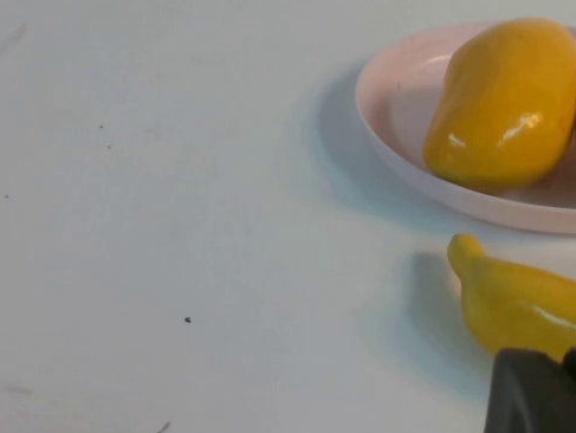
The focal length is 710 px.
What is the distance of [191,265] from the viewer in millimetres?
312

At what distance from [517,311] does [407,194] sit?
0.359ft

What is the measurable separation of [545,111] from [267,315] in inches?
5.86

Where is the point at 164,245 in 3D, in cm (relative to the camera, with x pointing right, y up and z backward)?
(-5.6, -1.3, -32.3)

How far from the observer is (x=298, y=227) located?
0.329 m

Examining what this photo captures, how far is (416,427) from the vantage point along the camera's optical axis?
24.6 centimetres

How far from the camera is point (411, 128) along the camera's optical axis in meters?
0.384

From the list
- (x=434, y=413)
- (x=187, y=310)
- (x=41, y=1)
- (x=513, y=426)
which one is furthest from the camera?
(x=41, y=1)

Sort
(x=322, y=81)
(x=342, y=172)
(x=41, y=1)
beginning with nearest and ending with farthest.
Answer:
(x=342, y=172) → (x=322, y=81) → (x=41, y=1)

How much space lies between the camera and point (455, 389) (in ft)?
0.845

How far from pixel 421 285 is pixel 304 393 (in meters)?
0.073

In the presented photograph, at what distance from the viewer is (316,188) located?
351 millimetres

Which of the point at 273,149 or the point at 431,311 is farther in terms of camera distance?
the point at 273,149

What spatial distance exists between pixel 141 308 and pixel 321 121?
0.158 m

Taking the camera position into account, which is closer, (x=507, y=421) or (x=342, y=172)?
(x=507, y=421)

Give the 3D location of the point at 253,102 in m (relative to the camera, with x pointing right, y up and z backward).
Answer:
(-0.020, 0.066, -0.414)

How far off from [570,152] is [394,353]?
0.152 m

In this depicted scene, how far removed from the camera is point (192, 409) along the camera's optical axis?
25.4 cm

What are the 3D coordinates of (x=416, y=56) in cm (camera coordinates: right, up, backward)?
(7.6, 9.4, -42.8)

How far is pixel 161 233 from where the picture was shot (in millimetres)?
329

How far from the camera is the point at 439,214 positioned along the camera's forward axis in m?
0.333

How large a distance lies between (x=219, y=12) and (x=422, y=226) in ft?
0.844

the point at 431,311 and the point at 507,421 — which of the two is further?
the point at 431,311
